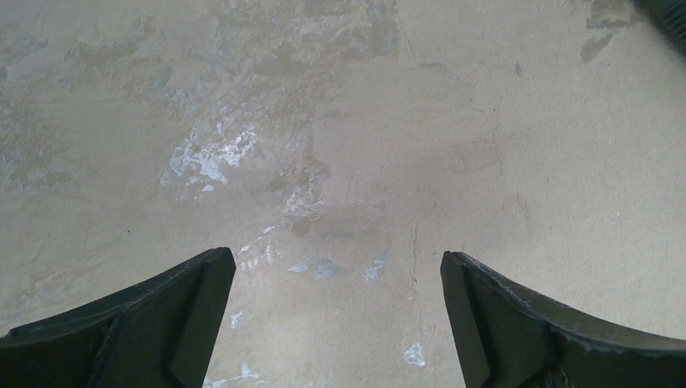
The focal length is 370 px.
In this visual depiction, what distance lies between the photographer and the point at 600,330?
0.069m

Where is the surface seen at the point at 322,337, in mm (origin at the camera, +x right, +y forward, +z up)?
(-15, 272, -105)

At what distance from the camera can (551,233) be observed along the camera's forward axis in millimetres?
278

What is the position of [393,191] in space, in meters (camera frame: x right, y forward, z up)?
(0.038, 0.280, 0.002)

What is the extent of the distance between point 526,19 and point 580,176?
0.437ft

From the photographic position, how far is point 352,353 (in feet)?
0.889

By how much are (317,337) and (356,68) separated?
0.206 meters

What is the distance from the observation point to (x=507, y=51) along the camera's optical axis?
0.949 feet

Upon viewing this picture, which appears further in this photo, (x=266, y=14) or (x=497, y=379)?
(x=266, y=14)

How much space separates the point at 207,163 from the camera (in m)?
0.282

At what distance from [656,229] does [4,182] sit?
499 millimetres

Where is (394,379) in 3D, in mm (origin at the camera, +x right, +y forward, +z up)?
(38, 269, -136)

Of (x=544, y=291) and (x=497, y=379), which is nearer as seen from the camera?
(x=497, y=379)

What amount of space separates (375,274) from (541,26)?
23.8cm

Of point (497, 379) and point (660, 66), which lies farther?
point (660, 66)

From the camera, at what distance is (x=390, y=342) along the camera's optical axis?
27.2 centimetres

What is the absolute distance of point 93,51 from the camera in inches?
11.42

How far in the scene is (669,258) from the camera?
27.6cm

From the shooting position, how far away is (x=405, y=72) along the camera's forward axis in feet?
0.945

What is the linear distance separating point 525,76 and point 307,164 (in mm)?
186
